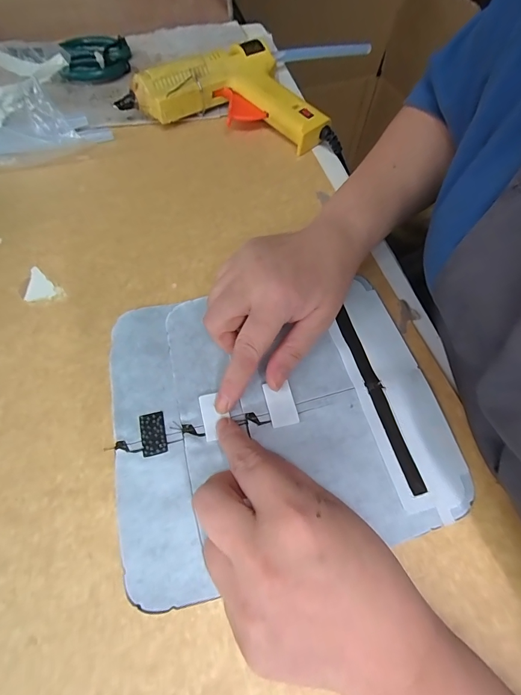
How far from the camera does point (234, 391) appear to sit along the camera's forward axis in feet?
0.763

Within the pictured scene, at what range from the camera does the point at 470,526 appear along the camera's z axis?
21.3cm

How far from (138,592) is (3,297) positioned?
24.8cm

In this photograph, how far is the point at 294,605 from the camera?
0.149m

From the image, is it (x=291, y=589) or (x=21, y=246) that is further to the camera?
(x=21, y=246)

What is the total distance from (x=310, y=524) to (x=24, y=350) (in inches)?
9.41

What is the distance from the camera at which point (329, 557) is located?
0.511ft

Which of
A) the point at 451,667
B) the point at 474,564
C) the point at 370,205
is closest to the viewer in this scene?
the point at 451,667

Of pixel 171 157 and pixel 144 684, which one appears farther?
pixel 171 157

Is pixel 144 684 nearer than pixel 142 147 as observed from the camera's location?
Yes

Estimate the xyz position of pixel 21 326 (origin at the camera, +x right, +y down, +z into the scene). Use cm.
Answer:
(-18.7, -1.7, 27.6)

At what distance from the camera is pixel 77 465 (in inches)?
8.94

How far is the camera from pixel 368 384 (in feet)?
0.822

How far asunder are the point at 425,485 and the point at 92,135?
1.453 feet

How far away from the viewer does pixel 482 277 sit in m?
0.191

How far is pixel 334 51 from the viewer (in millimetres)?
471

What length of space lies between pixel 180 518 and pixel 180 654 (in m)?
0.065

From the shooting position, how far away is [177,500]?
21.8 cm

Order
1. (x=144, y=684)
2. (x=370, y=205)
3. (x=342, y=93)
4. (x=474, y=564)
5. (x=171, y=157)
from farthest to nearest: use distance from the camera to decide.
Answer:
(x=342, y=93)
(x=171, y=157)
(x=370, y=205)
(x=474, y=564)
(x=144, y=684)

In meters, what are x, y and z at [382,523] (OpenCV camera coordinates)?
(0.073, 0.105, 0.210)

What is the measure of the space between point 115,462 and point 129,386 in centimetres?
5.3

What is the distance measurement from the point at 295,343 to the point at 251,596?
0.144 m

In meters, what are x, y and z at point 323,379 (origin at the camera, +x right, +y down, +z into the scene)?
(0.045, 0.023, 0.251)
